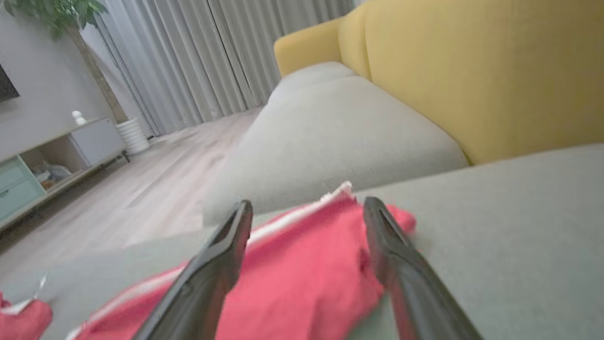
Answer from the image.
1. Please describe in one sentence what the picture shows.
Two dark gripper fingers are positioned before a red fabric item with white trim lying on a grey and yellow sofa, with a low cabinet, a plant and grey curtains in the background.
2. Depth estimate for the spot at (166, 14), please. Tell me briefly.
3.22 m.
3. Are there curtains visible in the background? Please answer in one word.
Yes
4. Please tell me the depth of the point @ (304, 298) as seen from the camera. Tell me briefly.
Around 0.20 m.
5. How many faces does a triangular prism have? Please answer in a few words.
Five faces
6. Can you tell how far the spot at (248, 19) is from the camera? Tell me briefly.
Roughly 3.24 m from the viewpoint.
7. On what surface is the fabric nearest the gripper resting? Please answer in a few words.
A grey sofa cushion
